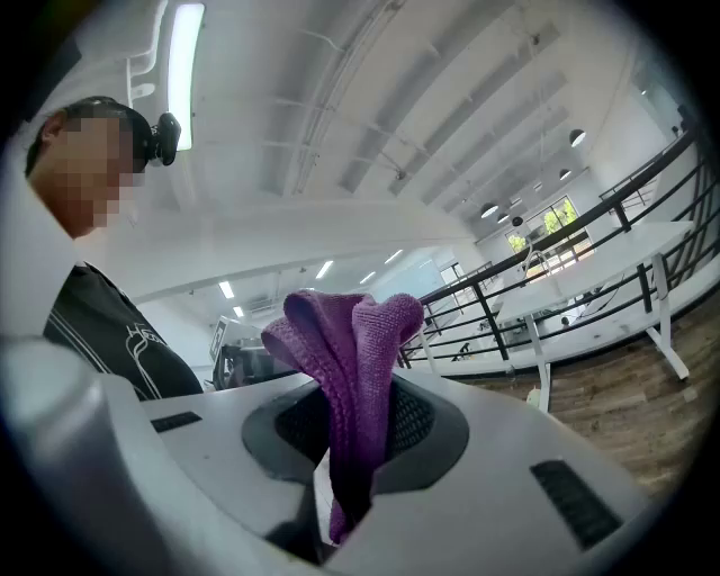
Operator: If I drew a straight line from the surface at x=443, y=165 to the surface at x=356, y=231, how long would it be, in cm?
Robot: 346.3 cm
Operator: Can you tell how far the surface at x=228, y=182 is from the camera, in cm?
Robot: 216.8 cm
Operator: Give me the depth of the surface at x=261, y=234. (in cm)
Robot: 244.5 cm
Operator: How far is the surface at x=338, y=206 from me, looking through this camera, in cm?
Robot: 340.8 cm
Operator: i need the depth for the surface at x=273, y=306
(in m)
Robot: 7.851 m
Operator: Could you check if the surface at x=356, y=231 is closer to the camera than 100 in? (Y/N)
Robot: N
